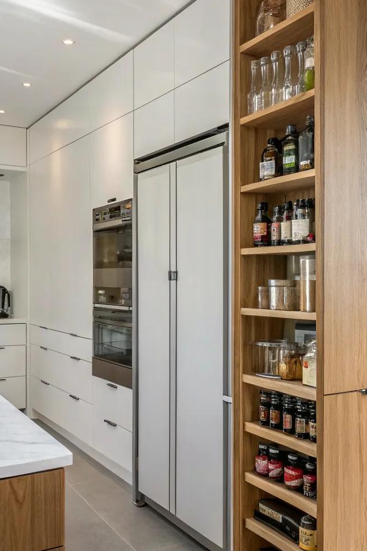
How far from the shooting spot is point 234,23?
2.37m

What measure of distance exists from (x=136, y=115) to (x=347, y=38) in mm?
1449

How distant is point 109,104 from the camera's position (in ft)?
11.4

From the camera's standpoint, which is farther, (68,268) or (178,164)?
(68,268)

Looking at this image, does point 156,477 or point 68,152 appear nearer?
point 156,477

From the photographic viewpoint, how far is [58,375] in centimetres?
431

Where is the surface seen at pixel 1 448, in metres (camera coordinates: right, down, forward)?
(-0.45, 0.43, 1.39)

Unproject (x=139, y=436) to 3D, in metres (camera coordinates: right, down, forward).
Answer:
(-0.24, 0.89, 3.12)

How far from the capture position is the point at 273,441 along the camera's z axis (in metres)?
2.15

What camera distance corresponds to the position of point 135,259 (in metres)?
3.14

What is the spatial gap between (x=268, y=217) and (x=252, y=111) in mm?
438

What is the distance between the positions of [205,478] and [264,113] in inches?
62.2

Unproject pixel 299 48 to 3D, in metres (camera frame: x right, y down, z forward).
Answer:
(0.42, -0.83, 2.12)

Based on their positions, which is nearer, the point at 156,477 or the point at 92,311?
the point at 156,477

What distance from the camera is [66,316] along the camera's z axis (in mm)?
4165

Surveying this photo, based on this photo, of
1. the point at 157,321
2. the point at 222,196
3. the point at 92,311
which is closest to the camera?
the point at 222,196

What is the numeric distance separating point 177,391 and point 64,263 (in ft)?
5.90

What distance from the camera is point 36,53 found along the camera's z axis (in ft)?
10.8

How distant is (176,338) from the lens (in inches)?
109

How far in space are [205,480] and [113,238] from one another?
5.08 feet

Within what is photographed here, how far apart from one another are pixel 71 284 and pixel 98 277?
1.64 feet

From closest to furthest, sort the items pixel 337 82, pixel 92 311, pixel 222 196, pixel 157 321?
pixel 337 82
pixel 222 196
pixel 157 321
pixel 92 311

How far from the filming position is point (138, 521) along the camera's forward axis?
118 inches
